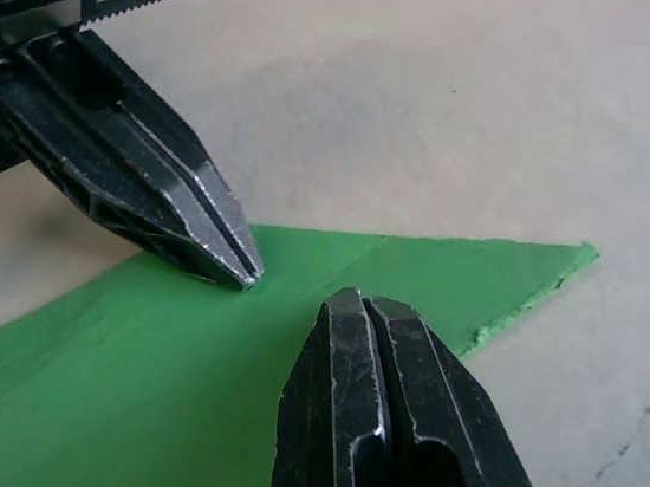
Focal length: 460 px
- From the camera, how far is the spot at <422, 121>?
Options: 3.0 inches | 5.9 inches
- 5.9 inches
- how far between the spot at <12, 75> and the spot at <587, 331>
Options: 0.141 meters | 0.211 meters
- 0.141 meters
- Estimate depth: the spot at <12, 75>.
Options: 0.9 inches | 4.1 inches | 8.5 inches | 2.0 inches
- 4.1 inches
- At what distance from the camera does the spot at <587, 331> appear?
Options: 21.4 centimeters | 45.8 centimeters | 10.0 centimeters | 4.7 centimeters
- 10.0 centimeters
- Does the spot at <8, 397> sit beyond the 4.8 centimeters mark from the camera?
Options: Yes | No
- Yes
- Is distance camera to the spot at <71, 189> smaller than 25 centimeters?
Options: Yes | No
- Yes
